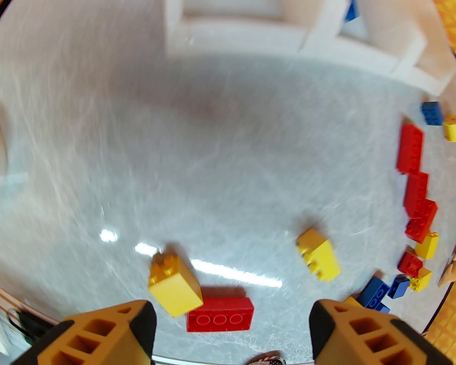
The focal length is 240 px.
The red lego at pixel (221, 314) is located 0.129 m from the end effector's fingertips.
Expressed in the hand's own frame, the displacement to the blue lego at pixel (399, 285) is 0.284 m right, 0.176 m down and 0.104 m forward.
Distance from the claw tips to the yellow lego at pixel (173, 285) is estimated at 0.098 m.
